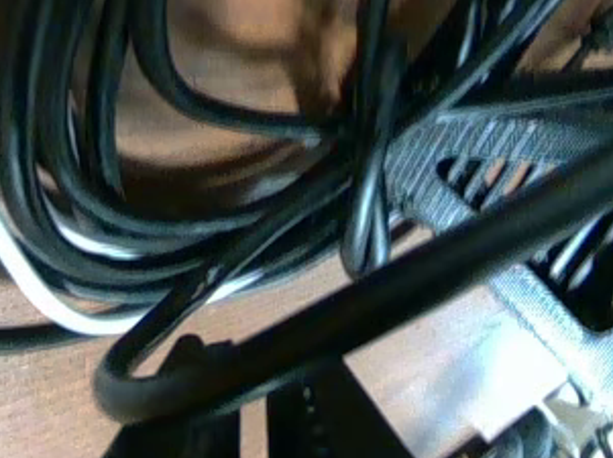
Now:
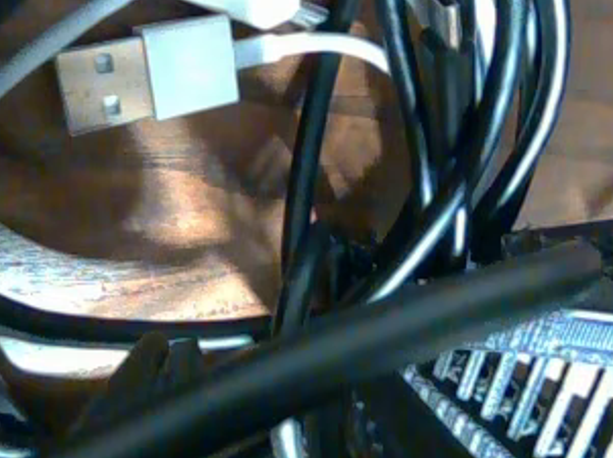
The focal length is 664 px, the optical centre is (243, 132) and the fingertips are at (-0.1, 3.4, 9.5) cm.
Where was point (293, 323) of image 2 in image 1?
[386, 126]
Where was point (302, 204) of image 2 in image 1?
[377, 25]
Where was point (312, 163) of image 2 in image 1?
out of view
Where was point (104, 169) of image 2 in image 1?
out of view
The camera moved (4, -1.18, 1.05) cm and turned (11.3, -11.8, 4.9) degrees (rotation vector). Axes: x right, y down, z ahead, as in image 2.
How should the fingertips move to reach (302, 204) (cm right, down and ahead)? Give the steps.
Match in image 1: (377, 25)
Lens distortion: small
Corrected for the turn = (377, 25) rotated by (-11.3, 11.8, -4.9) degrees = (520, 137)
Disparity in x = 520 - 302 = 218 px
Pixels from centre = 520 - 243 = 277 px
Depth = (focal length * move right - pixels from centre * move ahead) / disparity = (664 * 4 - 277 * 1.05) / 218 = (2656 - 290.85) / 218 = 2365.15 / 218 = 10.8 cm
Right of the camera = (x - centre x) * depth / focal length = (302 - 243) * 10.8 / 664 = 1.0 cm
Down from the camera = (y - centre y) * depth / focal length = (204 - 132) * 10.8 / 664 = 1.2 cm
Offset = (right, down, depth) - fingertips = (1.0, 1.2, 10.8) - (-0.1, 3.4, 9.5) = (1.1, -2.2, 1.3) cm
If I closed now, would that point be between the fingertips? no
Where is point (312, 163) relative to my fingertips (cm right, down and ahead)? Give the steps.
Match in image 1: out of view, so can't triangulate
Depth: about 11.5 cm
Right of the camera = (x - centre x) * depth / focal length = (312 - 243) * 11.5 / 664 = 1.2 cm
Down from the camera = (y - centre y) * depth / focal length = (163 - 132) * 11.5 / 664 = 0.5 cm
Offset = (right, down, depth) - fingertips = (1.2, 0.5, 11.5) - (-0.1, 3.4, 9.5) = (1.3, -2.9, 2.0) cm
If I closed now, would that point be between the fingertips? no
